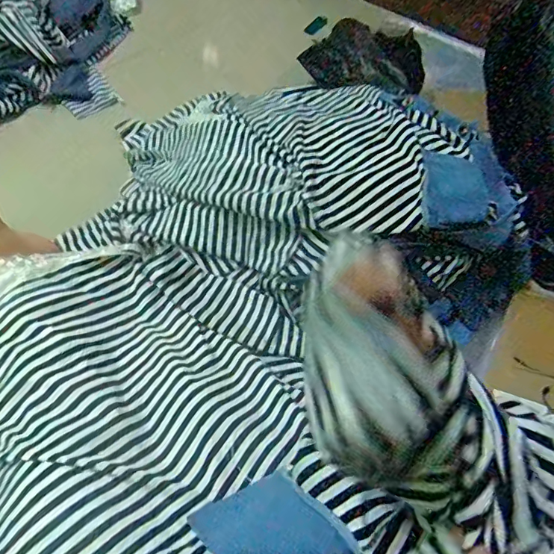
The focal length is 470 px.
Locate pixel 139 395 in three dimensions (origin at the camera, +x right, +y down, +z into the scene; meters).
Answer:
(-0.141, 0.122, 0.487)

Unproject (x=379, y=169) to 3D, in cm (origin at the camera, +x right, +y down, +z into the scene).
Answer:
(12.8, -13.4, 59.3)

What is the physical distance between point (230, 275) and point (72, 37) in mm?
670

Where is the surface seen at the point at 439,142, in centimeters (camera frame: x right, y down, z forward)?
(21.5, -17.9, 62.9)

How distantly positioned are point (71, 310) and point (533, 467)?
1.568 ft

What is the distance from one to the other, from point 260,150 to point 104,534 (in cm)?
46.2

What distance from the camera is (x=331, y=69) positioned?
0.94m

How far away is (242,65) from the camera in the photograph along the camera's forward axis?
65.93 inches

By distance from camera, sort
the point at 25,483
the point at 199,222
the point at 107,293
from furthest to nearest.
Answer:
the point at 199,222 → the point at 107,293 → the point at 25,483

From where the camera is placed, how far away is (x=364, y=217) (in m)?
0.57

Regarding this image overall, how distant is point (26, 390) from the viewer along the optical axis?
45.3 centimetres

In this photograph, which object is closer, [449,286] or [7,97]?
[449,286]

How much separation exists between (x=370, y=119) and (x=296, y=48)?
1.01 m

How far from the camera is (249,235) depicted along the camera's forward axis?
25.01 inches

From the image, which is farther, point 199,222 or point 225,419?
point 199,222

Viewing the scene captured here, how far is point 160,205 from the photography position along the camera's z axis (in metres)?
0.69

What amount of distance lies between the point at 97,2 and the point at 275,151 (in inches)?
27.38

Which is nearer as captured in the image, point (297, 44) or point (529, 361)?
point (529, 361)

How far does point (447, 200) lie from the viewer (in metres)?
0.57

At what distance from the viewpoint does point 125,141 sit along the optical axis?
32.67 inches

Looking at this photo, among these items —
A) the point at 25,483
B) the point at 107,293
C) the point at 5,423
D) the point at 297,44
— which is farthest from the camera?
the point at 297,44

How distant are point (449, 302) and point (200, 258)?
344 mm

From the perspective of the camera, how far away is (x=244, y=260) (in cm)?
65.4
